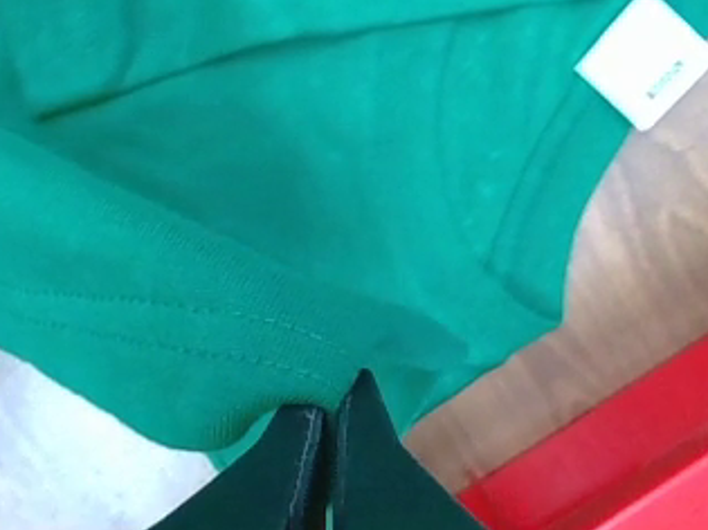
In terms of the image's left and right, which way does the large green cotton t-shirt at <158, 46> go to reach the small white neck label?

Right

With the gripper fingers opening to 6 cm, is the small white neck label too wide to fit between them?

No

